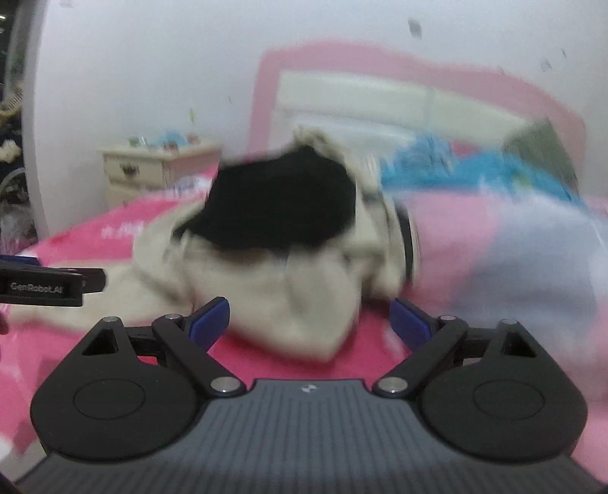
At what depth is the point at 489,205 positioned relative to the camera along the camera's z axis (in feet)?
0.846

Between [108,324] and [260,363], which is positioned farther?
[260,363]

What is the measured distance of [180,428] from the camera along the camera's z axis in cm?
4.1

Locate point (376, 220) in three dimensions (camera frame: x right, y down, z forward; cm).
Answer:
(7.9, -2.6, 32.6)

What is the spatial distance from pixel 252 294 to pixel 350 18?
1.182 metres

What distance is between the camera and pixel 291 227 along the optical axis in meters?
0.303

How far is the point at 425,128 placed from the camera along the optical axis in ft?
2.961

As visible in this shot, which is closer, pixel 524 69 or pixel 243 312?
pixel 243 312

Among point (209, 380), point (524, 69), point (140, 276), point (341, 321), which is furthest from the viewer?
point (524, 69)

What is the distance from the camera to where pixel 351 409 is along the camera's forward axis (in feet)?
0.165

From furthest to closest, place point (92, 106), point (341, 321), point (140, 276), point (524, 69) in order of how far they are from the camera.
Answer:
1. point (92, 106)
2. point (524, 69)
3. point (140, 276)
4. point (341, 321)

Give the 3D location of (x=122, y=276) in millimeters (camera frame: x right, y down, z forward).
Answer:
(-295, 54, 380)

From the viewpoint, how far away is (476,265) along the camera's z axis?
0.215 m

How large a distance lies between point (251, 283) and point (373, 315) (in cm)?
17.6

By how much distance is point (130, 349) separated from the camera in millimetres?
65

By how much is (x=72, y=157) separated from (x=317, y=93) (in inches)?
51.19

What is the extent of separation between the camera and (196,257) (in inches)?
12.11

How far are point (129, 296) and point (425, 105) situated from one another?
40.60 inches

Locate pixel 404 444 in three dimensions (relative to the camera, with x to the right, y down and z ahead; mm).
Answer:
(17, 36, 39)

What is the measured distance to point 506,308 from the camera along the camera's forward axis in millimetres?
177

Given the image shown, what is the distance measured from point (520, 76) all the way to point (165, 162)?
1.405 m

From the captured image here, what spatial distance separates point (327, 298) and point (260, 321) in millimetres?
68

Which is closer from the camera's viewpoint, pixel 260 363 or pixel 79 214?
pixel 260 363
